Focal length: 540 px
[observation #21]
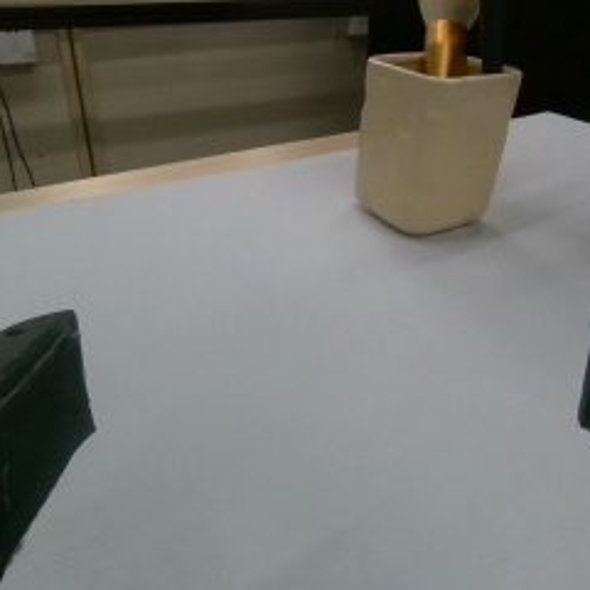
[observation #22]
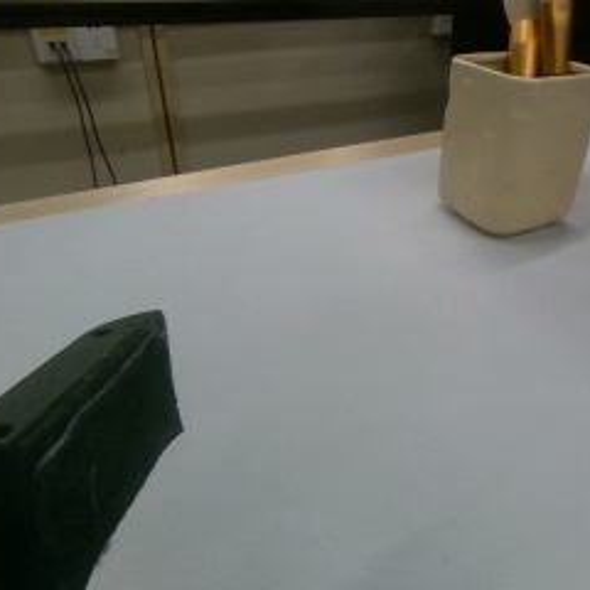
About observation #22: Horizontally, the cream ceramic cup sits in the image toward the right.
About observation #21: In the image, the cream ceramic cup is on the right.
